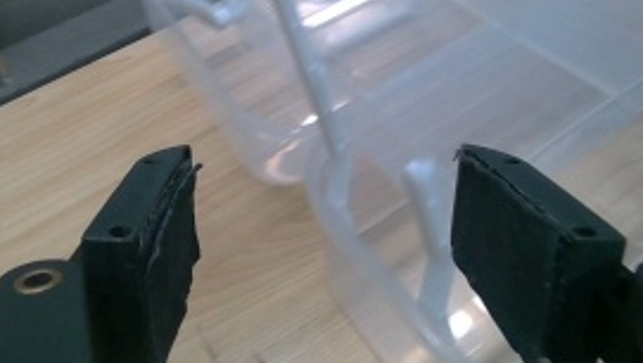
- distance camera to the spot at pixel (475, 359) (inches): 10.9
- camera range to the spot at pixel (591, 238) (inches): 2.9
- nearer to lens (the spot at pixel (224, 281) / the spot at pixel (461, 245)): spot at pixel (461, 245)
